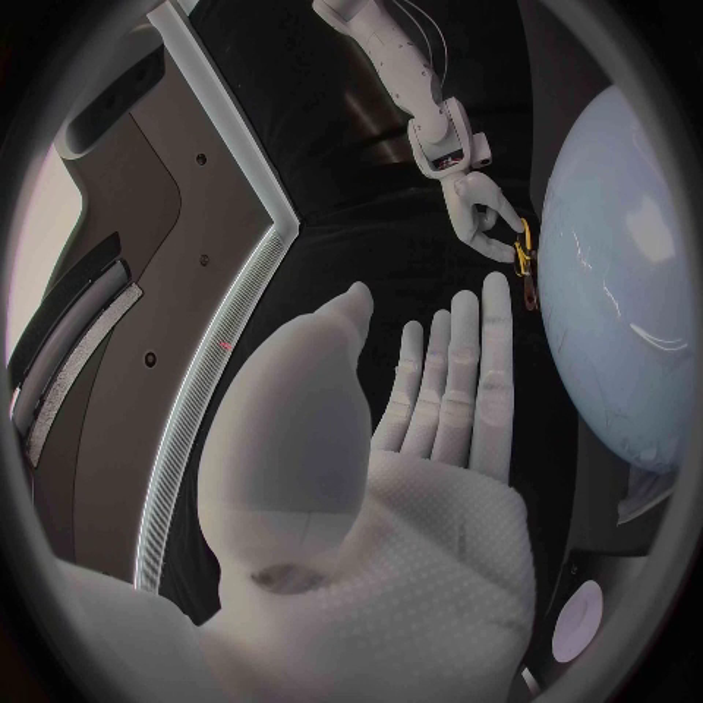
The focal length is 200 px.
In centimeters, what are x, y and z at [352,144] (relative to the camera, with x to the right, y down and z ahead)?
(-1.0, -105.7, 100.0)

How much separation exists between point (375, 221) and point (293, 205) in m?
0.754

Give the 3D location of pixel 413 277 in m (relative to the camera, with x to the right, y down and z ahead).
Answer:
(0.280, -0.280, 0.879)

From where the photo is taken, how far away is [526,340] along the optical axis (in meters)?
0.564

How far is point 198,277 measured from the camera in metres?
0.971

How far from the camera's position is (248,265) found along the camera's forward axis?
124.5 centimetres

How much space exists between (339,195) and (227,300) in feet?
3.270

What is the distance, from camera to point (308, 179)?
49.04 inches

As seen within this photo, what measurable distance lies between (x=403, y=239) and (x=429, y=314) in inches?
17.48

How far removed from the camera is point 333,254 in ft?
3.999

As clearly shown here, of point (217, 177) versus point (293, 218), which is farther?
point (293, 218)

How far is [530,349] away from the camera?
0.547 m

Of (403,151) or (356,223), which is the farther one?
(356,223)

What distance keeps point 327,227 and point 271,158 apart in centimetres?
62.1

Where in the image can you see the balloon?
(621, 293)

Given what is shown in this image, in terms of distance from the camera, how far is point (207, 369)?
108.5 cm

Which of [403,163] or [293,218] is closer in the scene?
[403,163]

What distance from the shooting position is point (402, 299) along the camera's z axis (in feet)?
2.815
